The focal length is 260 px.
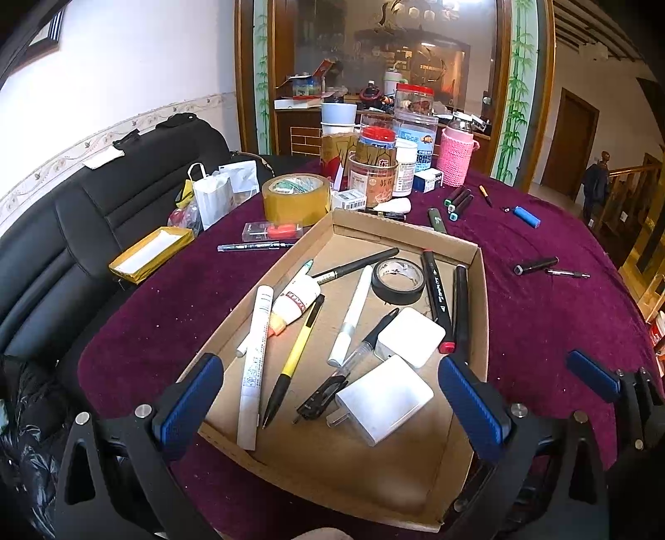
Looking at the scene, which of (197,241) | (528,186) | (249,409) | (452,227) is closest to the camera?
(249,409)

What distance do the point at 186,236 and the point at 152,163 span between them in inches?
17.67

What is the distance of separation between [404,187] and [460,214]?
122 mm

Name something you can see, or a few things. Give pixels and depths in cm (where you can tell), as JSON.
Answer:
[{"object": "white marker", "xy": [253, 366], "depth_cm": 18.4}, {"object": "black tape roll", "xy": [400, 280], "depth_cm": 27.3}, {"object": "yellow pen", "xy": [294, 353], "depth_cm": 21.1}, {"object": "black sofa", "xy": [83, 216]}, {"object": "shallow cardboard tray", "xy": [478, 299], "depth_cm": 23.3}]

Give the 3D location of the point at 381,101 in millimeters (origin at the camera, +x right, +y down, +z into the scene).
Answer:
(254, -907, 1048)

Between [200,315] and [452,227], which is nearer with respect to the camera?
[200,315]

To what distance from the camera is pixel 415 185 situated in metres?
0.503

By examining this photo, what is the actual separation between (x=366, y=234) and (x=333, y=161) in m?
0.178

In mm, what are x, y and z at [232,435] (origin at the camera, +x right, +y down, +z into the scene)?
(-77, 121, 162)

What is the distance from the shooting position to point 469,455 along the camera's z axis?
0.118 metres

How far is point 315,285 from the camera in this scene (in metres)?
0.248

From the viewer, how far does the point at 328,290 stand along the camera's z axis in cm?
27.7

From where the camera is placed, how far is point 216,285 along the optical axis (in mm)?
283

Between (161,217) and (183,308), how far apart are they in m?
0.944

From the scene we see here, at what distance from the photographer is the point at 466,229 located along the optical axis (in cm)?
39.4

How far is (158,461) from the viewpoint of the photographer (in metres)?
0.042

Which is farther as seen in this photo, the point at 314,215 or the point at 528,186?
the point at 528,186

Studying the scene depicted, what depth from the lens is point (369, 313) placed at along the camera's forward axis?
0.825 ft
